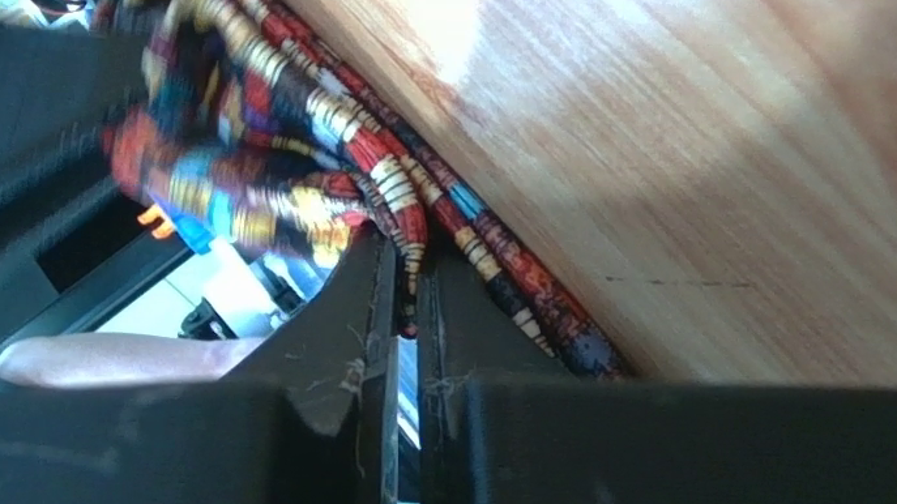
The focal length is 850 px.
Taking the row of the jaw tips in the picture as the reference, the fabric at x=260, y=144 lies above it.
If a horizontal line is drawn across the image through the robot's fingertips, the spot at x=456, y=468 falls below it.
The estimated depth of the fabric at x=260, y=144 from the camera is 16cm.
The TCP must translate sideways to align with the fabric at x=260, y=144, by 3cm to the left.
